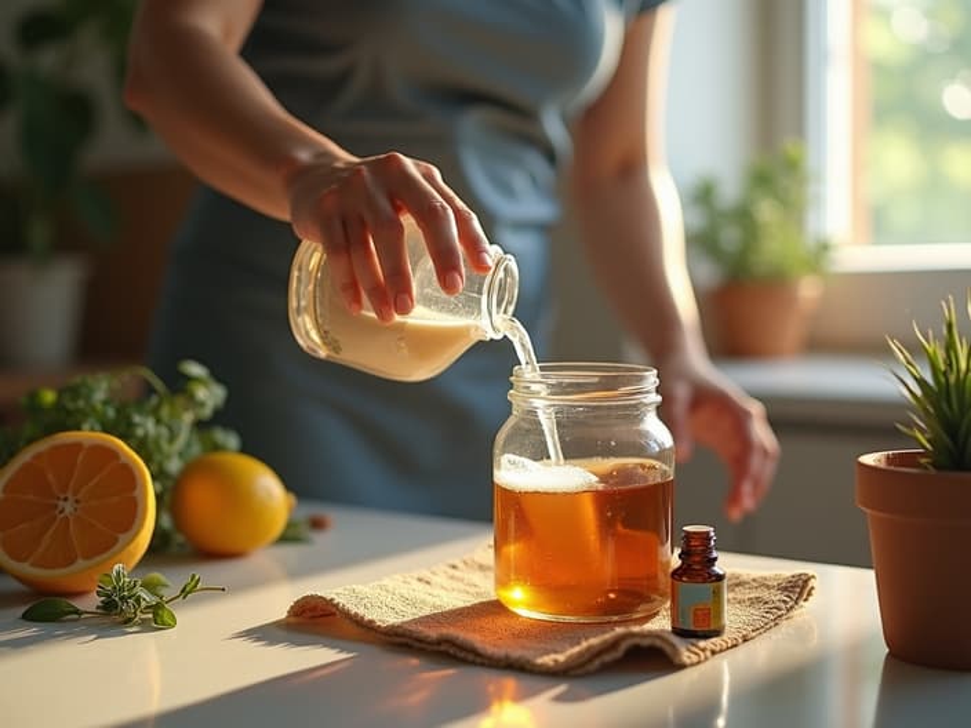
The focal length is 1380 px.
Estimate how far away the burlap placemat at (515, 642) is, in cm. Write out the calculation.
Edge pixels: (302, 596), (764, 633)
True size ≈ 31.0 cm
Size in the image = sqrt((764 - 302)^2 + (633 - 596)^2) = 463 px
Depth = focal length * true size / size in the image = 1380 * 31.0 / 463 = 92.4 cm
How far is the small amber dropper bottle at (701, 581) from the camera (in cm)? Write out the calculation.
Edge pixels: (698, 525), (698, 638)
True size ≈ 7.3 cm
Size in the image = 638 - 525 = 113 px
Depth = focal length * true size / size in the image = 1380 * 7.3 / 113 = 89.2 cm
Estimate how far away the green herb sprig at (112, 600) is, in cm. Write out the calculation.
Edge pixels: (21, 618), (225, 587)
True size ≈ 14.5 cm
Size in the image = sqrt((225 - 21)^2 + (618 - 587)^2) = 206 px
Depth = focal length * true size / size in the image = 1380 * 14.5 / 206 = 97.1 cm
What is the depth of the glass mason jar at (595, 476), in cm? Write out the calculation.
Edge pixels: (585, 363), (585, 623)
True size ≈ 17.6 cm
Size in the image = 623 - 363 = 260 px
Depth = focal length * true size / size in the image = 1380 * 17.6 / 260 = 93.4 cm
